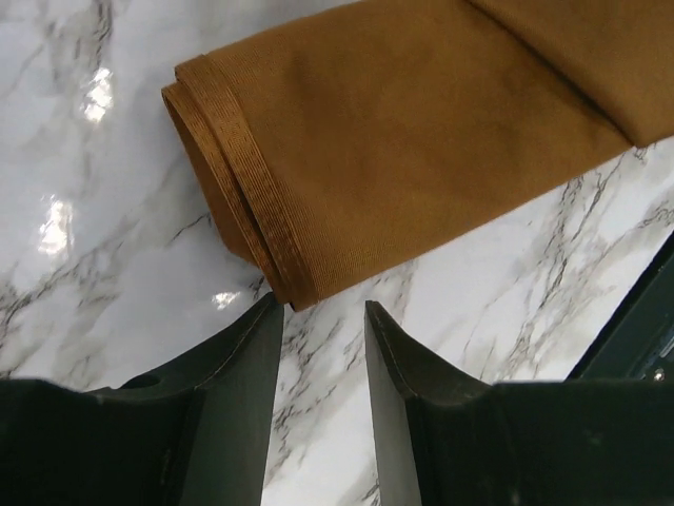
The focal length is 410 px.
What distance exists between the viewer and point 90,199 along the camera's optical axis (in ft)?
0.409

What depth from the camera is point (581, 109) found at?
0.498ft

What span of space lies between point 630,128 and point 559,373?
166mm

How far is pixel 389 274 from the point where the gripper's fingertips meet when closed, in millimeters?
42

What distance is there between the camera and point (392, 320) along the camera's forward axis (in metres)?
0.118

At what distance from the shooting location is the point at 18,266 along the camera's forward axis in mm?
125

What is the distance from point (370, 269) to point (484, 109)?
0.214ft

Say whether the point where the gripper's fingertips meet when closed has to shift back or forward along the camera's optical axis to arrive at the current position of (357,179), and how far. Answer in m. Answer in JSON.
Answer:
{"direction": "back", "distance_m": 0.035}

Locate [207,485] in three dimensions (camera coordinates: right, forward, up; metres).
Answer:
(-0.022, 0.069, -0.039)

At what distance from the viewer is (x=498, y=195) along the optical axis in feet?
0.449

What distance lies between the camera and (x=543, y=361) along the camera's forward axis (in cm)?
25.1

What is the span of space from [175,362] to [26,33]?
9.3 centimetres

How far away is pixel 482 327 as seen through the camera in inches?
8.51

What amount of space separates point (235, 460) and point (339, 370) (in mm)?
111

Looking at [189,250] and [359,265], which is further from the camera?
[189,250]

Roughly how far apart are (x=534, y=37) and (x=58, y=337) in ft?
0.618

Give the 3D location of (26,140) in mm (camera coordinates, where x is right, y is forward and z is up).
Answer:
(-87, 113, 32)

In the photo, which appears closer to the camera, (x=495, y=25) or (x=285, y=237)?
(x=285, y=237)

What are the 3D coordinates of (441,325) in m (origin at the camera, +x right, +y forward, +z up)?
(0.050, 0.204, -0.033)

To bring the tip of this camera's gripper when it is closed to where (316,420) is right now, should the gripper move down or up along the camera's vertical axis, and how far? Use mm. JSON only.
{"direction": "down", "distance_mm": 60}

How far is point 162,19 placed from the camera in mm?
113

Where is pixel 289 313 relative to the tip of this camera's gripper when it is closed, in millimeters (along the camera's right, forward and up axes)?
(-14, 19, -4)

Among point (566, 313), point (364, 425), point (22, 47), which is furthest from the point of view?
point (566, 313)

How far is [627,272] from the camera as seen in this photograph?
9.61 inches

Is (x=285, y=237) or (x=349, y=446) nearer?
(x=285, y=237)

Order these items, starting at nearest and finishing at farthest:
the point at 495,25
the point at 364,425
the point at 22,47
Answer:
the point at 22,47, the point at 495,25, the point at 364,425

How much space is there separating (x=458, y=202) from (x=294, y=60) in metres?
0.064
